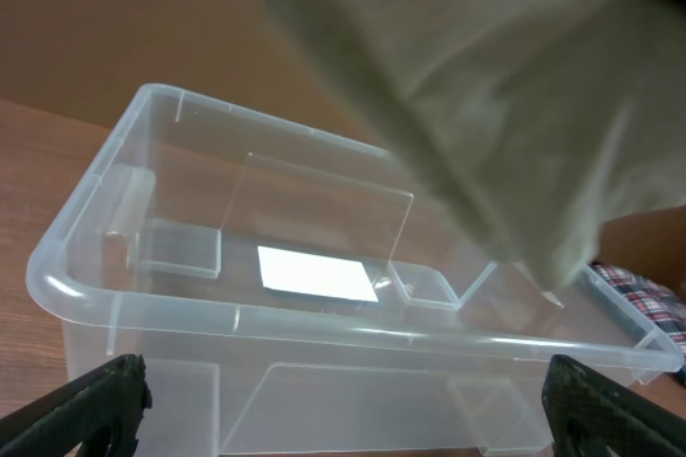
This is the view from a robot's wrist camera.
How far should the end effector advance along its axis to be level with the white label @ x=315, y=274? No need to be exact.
11 inches.
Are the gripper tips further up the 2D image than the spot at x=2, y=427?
Yes.
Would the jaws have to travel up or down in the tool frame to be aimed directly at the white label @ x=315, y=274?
Down.
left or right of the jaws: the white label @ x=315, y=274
Left.
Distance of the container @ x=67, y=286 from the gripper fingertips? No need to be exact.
4 inches.
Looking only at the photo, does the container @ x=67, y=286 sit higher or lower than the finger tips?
Higher.
